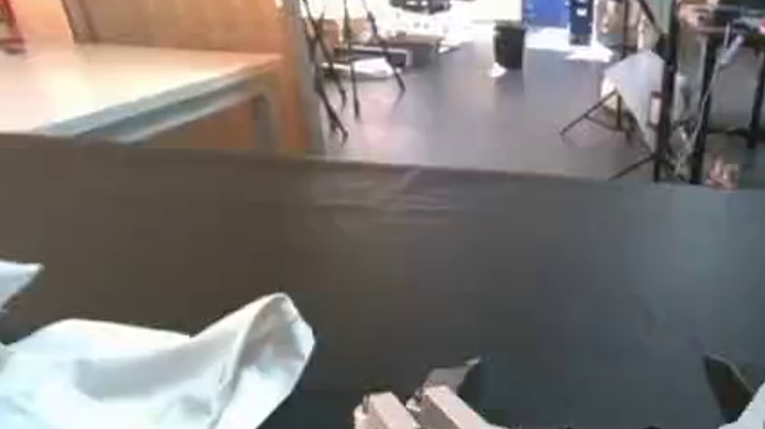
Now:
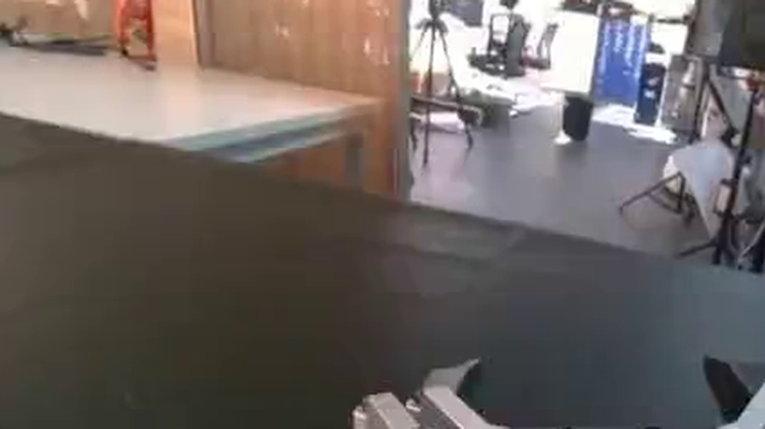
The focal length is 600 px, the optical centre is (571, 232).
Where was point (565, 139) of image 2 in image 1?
[500, 71]
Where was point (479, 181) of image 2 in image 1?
[416, 126]
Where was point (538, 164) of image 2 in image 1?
[475, 100]
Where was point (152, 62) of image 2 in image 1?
[18, 44]
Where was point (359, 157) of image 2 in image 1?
[268, 119]
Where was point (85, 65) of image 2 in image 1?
out of view
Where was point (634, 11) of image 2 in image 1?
out of view
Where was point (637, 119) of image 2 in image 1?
[573, 40]
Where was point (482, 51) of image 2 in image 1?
out of view
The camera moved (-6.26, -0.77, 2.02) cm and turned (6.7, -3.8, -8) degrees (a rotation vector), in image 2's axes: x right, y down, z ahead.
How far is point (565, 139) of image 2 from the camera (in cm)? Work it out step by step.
Match in image 1: (500, 71)
Lens distortion: small
With the camera's turn undone = (500, 71) rotated by (-6.7, 3.8, 8) degrees = (559, 139)
Disparity in x = 559 - 565 = -6 px, too small to triangulate
Estimated depth ≈ 536.5 cm
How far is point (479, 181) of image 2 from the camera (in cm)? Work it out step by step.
Match in image 1: (416, 126)
Lens distortion: small
With the camera's turn undone = (416, 126) rotated by (-6.7, 3.8, 8) degrees = (471, 181)
Disparity in x = 471 - 479 = -8 px, too small to triangulate
Estimated depth ≈ 372.0 cm
